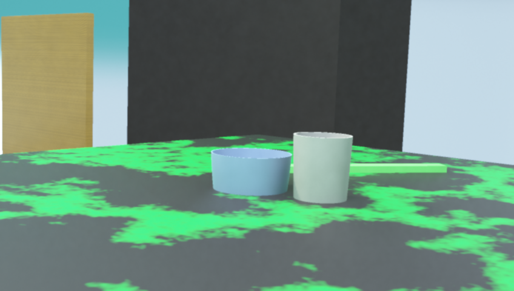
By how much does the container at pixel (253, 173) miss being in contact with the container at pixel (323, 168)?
1.0 centimetres.

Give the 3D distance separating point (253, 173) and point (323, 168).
7.9 centimetres.

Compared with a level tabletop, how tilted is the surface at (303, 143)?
88 deg.

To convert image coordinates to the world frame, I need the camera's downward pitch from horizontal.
6 deg.

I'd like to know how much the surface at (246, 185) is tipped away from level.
84 deg.

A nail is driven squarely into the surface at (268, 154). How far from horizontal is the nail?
3 deg.

